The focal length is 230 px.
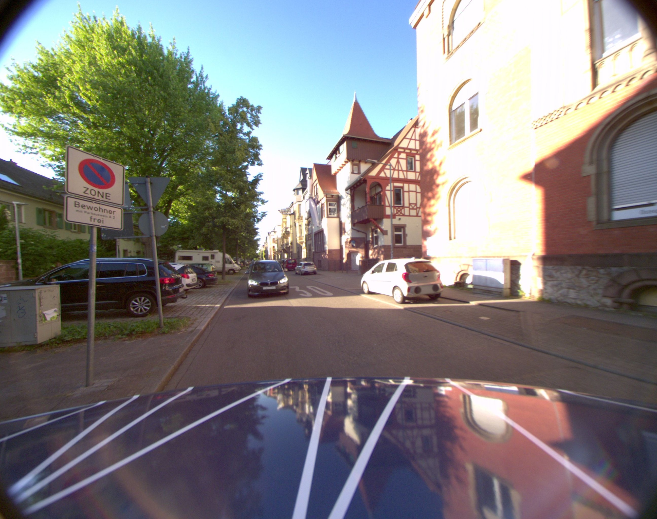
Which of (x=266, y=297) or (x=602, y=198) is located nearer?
(x=602, y=198)

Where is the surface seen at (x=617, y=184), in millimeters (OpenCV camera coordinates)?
(6831, -1850, 5488)

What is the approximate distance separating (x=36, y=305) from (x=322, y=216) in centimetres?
2839

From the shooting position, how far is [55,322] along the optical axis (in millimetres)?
4531

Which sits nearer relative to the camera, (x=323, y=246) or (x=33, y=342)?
(x=33, y=342)

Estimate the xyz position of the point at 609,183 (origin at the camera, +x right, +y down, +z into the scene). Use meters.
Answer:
(6.72, -1.89, 5.55)

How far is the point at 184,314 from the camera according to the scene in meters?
7.51

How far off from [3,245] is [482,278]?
73.7ft

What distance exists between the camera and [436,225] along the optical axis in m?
10.9

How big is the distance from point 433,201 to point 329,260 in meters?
17.2

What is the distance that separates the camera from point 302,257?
41.7 metres

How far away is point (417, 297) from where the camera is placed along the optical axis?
24.0ft

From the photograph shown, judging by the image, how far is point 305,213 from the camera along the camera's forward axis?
3783 centimetres

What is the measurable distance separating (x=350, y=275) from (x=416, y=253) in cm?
785

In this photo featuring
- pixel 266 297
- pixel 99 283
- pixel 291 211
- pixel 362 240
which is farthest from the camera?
pixel 291 211

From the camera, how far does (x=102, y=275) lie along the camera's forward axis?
6.27 m

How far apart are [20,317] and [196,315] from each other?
352cm

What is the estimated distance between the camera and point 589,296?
18.9ft

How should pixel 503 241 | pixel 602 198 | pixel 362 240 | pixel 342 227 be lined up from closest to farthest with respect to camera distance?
pixel 602 198
pixel 503 241
pixel 362 240
pixel 342 227

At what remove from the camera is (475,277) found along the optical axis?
8380 millimetres

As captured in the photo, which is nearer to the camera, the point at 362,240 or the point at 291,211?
the point at 362,240

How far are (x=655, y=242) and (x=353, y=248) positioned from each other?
69.0 feet

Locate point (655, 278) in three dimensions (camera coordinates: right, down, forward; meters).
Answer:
(6.75, 0.34, 4.79)
